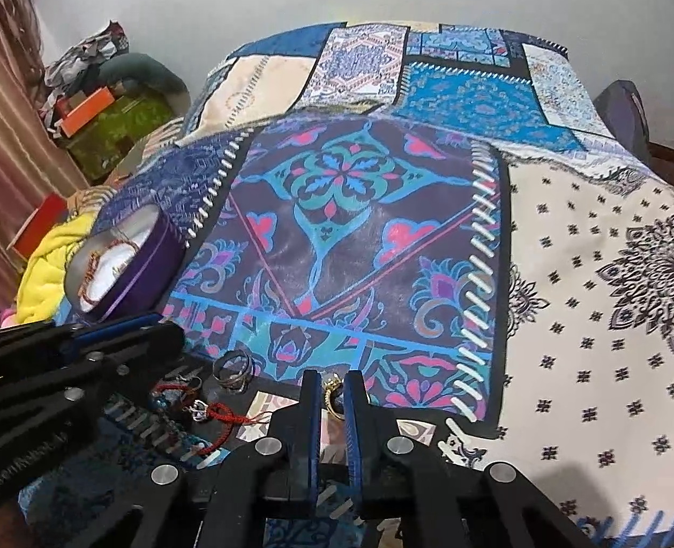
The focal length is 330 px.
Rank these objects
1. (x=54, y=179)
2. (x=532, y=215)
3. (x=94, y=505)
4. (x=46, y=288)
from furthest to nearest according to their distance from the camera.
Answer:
(x=54, y=179)
(x=46, y=288)
(x=532, y=215)
(x=94, y=505)

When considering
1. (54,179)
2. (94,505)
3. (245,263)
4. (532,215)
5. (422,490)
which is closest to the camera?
(422,490)

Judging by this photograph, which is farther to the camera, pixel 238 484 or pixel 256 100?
pixel 256 100

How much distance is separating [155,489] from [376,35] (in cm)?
74.2

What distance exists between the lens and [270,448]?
0.243 ft

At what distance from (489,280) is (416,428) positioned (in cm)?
8.7

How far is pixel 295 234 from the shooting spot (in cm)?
20.1

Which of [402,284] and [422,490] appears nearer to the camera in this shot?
[422,490]

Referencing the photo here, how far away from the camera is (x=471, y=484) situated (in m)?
0.06

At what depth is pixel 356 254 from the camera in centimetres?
18.5

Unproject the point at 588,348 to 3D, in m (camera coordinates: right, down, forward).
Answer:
(0.115, 0.031, 0.116)

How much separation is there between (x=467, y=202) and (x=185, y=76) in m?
1.78

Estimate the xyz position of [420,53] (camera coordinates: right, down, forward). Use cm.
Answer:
(15.3, -40.1, 49.0)

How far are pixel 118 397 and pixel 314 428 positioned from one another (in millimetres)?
140

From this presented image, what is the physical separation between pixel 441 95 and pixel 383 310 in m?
0.43

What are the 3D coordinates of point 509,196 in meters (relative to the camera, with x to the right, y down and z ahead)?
(0.103, -0.048, 0.177)

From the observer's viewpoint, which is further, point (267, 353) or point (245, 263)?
point (245, 263)

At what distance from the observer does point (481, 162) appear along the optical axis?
7.64 inches

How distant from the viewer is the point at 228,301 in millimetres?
186

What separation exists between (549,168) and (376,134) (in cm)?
13.2

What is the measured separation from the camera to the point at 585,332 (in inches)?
4.85

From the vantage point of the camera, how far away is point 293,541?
0.09 meters

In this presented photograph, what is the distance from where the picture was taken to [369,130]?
0.25 m
